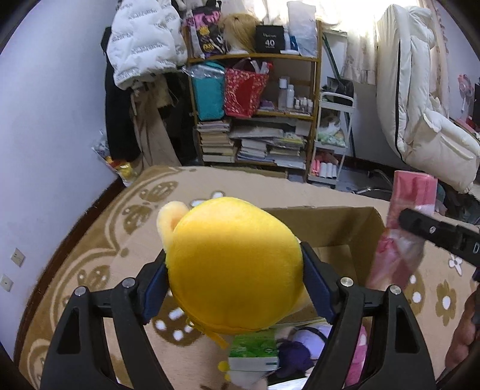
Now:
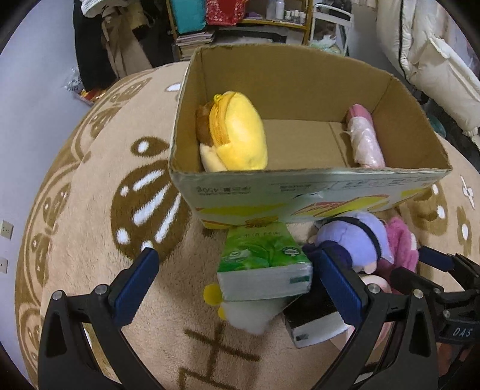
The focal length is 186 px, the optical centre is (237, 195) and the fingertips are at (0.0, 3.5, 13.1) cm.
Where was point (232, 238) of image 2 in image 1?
[238, 338]
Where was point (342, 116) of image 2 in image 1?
[329, 242]
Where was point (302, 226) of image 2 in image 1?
[286, 329]
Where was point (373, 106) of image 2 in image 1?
[354, 232]
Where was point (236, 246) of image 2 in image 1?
[239, 343]
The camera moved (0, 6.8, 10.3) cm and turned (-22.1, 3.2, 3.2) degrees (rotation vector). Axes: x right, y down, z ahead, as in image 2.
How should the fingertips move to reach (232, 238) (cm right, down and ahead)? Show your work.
Match in image 1: (238, 338)
Lens distortion: too large to triangulate
Estimated depth ≈ 13.9 cm
Right of the camera = (x - centre x) × depth / focal length = (232 - 237) × 13.9 / 186 = -0.4 cm
Down from the camera = (y - centre y) × depth / focal length = (238 - 195) × 13.9 / 186 = 3.2 cm
Offset = (right, down, depth) - fingertips = (-0.4, 3.2, 13.9) - (0.0, 3.5, 13.1) = (-0.4, -0.3, 0.8) cm
If I closed now, would that point be between the fingertips? maybe
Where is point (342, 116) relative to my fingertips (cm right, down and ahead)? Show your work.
Match in image 1: (329, 242)
Lens distortion: too large to triangulate
Estimated depth ≈ 21.7 cm
Right of the camera ≈ 15.1 cm
Down from the camera ≈ -11.4 cm
Offset = (right, down, depth) - fingertips = (15.1, -11.4, 21.7) - (0.0, 3.5, 13.1) = (15.1, -14.9, 8.6) cm
If I closed now, would that point be between the fingertips? no
